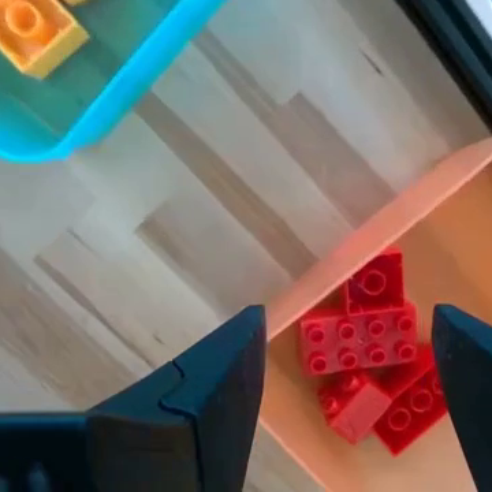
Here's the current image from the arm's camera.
Query: Check the distance from my fingertips to the teal bin near (x=32, y=118). Give it in millimetres.
Result: 197 mm.
Query: is it lined up with the small red block near (x=353, y=401) within 50 mm or not
Reply YES or NO.
Result: NO
Query: For alignment with the yellow-orange block near (x=32, y=28), how much vertical motion in the tool frame does the gripper need in millimetres?
Result: Approximately 78 mm up.
Query: Guess how far the yellow-orange block near (x=32, y=28) is from the lens. Give it in millimetres.
Result: Its depth is about 188 mm.
Query: How far does the TCP still need to travel forward to reach the level of the small red block near (x=353, y=401) in millimetres?
Result: About 94 mm.
Query: The gripper must shift which way to line up with the yellow-orange block near (x=32, y=28), left or right?
Result: Hmm, left.
